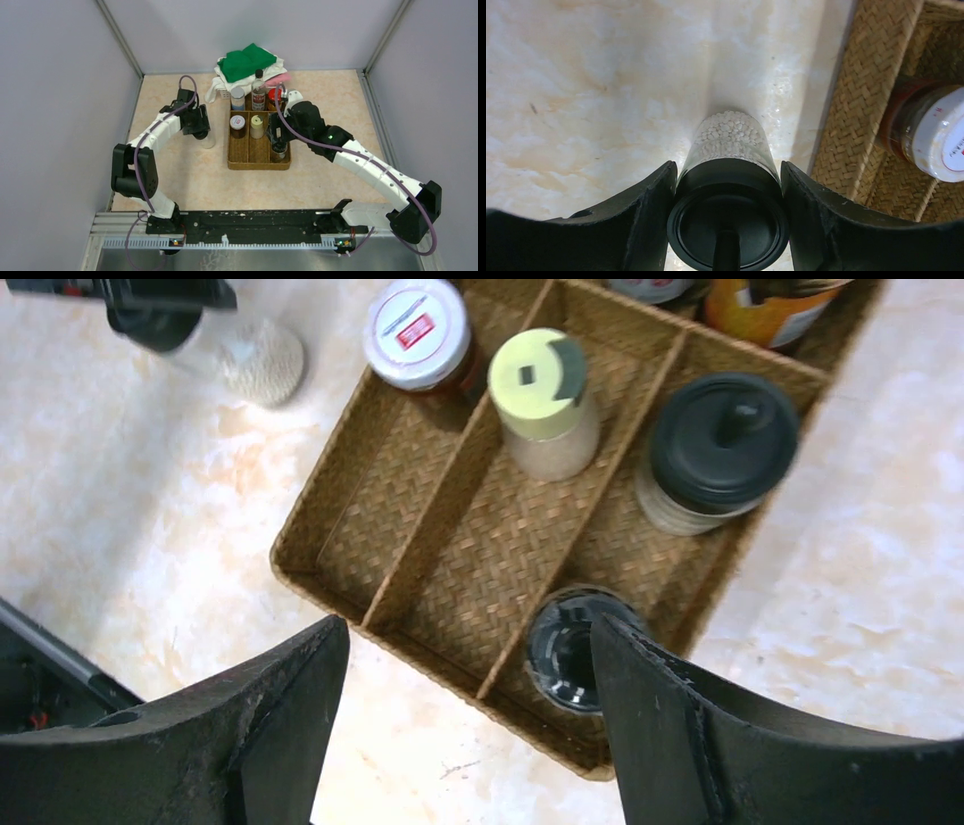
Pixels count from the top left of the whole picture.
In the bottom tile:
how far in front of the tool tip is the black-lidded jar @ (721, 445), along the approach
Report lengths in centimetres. That'd be 9.4 centimetres.
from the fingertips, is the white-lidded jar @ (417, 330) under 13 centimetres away Nope.
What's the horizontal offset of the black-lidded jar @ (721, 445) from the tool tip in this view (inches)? About 4.3 inches right.
